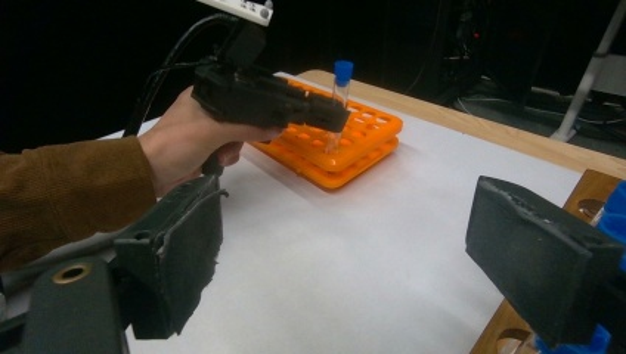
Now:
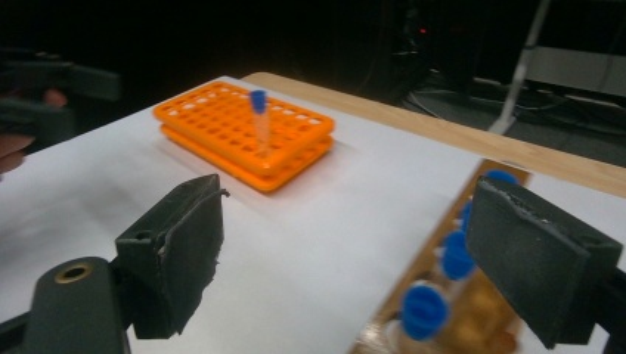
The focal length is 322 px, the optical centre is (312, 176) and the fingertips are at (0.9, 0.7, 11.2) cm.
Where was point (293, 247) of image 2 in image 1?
[360, 248]
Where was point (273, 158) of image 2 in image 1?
[341, 155]
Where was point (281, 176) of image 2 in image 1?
[347, 174]
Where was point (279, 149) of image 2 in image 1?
[347, 146]
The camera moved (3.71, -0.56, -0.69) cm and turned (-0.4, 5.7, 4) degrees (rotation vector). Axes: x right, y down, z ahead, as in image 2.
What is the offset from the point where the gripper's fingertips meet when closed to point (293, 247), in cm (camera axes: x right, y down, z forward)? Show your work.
Match in image 1: (360, 248)
Lens distortion: small
With the camera's turn undone = (360, 248) rotated by (0.4, -5.7, -4) degrees = (332, 243)
Shift in x = 332 − 293 = 39 px
Pixels from centre = 332 − 312 = 20 px
Depth = (focal length × move right − pixels from centre × move ahead) / shift = (322 × 3.71 − 20 × (-0.69)) / 39 = (1194.62 − (-13.8)) / 39 = 1208.42 / 39 = 31.0 cm
Right of the camera = (x − centre x) × depth / focal length = (293 − 312) × 31.0 / 322 = -1.8 cm
Down from the camera = (y − centre y) × depth / focal length = (247 − 176) × 31.0 / 322 = 6.8 cm
Offset = (right, down, depth) − fingertips = (-1.8, 6.8, 31.0) − (0.9, 0.7, 11.2) = (-2.7, 6.1, 19.8) cm
Between the fingers? no
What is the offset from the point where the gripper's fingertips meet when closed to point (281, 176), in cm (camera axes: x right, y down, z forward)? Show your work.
Match in image 1: (347, 174)
Lens distortion: small
With the camera's turn undone = (347, 174) rotated by (0.4, -5.7, -4) degrees = (315, 170)
Shift in x = 315 − 281 = 34 px
Pixels from centre = 315 − 312 = 3 px
Depth = (focal length × move right − pixels from centre × move ahead) / shift = (322 × 3.71 − 3 × (-0.69)) / 34 = (1194.62 − (-2.07)) / 34 = 1196.69 / 34 = 35.2 cm
Right of the camera = (x − centre x) × depth / focal length = (281 − 312) × 35.2 / 322 = -3.4 cm
Down from the camera = (y − centre y) × depth / focal length = (176 − 176) × 35.2 / 322 = 0.0 cm
Offset = (right, down, depth) − fingertips = (-3.4, 0.0, 35.2) − (0.9, 0.7, 11.2) = (-4.3, -0.7, 24.0) cm
Between the fingers? no
